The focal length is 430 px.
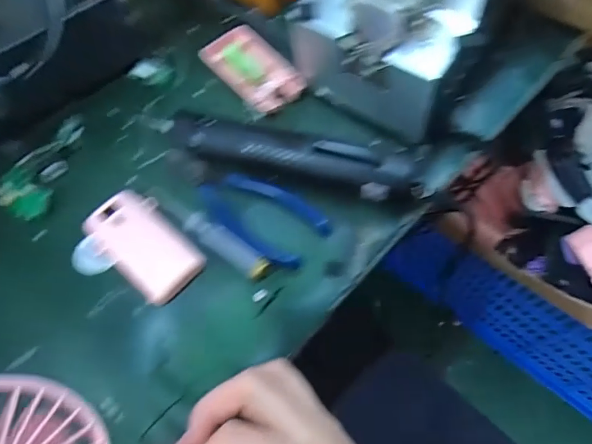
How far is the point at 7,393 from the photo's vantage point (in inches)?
7.59

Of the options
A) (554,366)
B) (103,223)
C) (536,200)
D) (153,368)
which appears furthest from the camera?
(554,366)

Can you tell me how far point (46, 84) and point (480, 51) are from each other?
1.159 feet

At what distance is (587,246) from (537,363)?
1.384 ft

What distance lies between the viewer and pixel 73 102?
40.5 cm

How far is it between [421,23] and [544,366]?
0.85 meters

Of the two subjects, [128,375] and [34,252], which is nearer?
[128,375]

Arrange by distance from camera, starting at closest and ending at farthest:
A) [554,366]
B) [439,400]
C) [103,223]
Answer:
1. [103,223]
2. [439,400]
3. [554,366]

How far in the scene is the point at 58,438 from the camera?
0.20m

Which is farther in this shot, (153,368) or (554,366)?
(554,366)

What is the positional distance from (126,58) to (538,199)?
55.1 cm

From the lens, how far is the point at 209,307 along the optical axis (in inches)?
12.82

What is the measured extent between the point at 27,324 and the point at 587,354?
79.9 centimetres

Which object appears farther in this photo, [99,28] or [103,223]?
[99,28]

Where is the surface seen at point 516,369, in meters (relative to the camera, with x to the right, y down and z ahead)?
(0.487, 0.326, 0.908)

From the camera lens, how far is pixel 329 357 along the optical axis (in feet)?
3.18

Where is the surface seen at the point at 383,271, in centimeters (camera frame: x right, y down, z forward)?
(20.5, 11.4, 98.8)

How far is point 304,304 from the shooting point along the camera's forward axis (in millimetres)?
323

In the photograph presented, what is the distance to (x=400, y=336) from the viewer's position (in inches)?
39.40

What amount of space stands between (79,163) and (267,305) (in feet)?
0.67

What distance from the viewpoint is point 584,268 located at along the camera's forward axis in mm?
569

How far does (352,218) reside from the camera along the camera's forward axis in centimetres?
34.0

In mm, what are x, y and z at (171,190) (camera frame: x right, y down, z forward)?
(-99, -25, 363)
